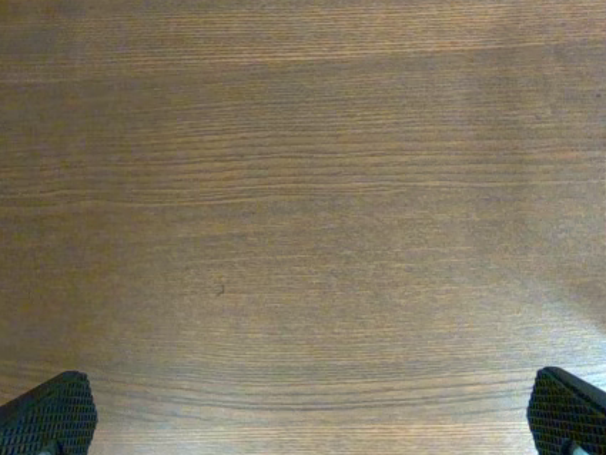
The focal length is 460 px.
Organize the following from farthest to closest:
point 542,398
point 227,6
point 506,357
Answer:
point 227,6
point 506,357
point 542,398

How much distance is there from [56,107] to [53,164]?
0.150ft

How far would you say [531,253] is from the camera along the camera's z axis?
1.108ft

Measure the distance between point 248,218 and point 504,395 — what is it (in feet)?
0.765

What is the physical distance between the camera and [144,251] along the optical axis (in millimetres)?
365

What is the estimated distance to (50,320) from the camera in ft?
1.217

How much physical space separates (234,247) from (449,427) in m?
0.212

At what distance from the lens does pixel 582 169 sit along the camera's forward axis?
335 millimetres

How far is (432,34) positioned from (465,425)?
295 mm

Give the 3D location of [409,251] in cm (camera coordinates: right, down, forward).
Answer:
(8.0, 1.8, 34.6)

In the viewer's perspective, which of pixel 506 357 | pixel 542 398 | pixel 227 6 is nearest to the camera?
pixel 542 398

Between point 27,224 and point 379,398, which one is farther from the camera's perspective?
point 27,224

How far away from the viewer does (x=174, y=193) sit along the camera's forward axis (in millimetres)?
363

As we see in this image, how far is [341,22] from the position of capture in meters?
0.353

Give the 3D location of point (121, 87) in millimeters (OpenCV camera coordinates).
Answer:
(-142, -110, 368)

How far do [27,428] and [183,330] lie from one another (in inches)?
11.56

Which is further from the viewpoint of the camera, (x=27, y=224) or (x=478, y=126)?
(x=27, y=224)

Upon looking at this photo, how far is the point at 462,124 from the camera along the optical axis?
0.343 meters

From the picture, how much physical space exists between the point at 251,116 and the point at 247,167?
4.0 centimetres

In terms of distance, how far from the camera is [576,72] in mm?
336

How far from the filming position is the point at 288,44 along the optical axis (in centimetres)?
35.6

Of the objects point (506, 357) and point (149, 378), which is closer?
point (506, 357)

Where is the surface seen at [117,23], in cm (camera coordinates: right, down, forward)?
(-14.6, -16.1, 36.9)
